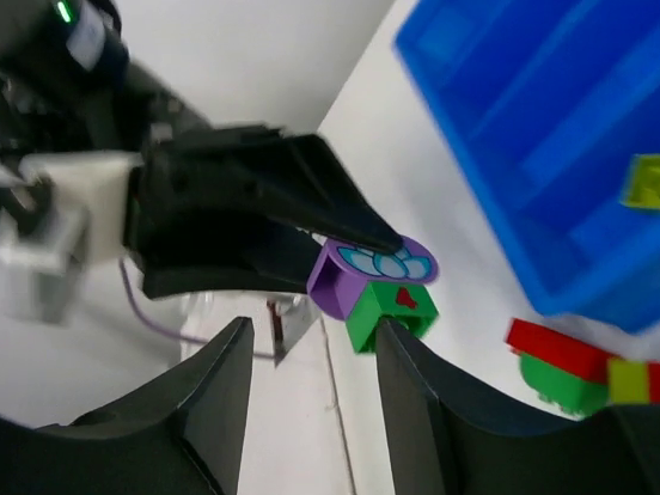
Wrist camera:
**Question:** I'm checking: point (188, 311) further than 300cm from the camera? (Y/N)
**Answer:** N

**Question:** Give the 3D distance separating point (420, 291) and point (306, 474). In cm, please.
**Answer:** Approximately 41.0cm.

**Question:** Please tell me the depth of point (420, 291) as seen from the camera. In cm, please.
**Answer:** Its depth is about 22.2cm.

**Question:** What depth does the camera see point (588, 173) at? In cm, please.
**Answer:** 29.4cm.

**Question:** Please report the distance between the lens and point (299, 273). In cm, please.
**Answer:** Its depth is about 25.6cm.

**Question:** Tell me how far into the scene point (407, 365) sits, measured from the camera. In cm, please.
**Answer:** I'd estimate 10.1cm.

